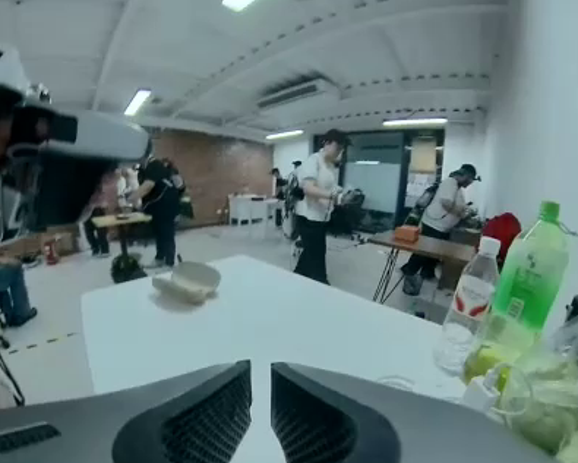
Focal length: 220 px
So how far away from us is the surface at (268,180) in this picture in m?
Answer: 6.47 m.
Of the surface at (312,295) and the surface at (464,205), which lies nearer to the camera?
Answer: The surface at (312,295).
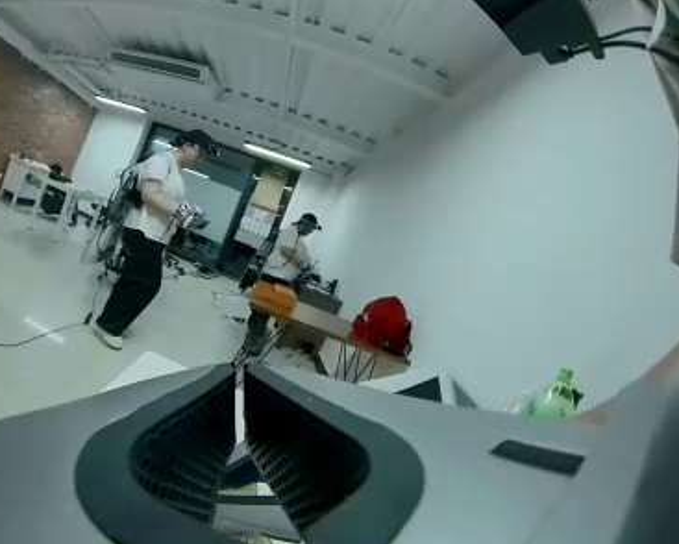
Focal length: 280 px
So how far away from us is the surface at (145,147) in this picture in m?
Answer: 3.44 m.
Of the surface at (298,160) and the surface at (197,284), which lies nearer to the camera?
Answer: The surface at (197,284).
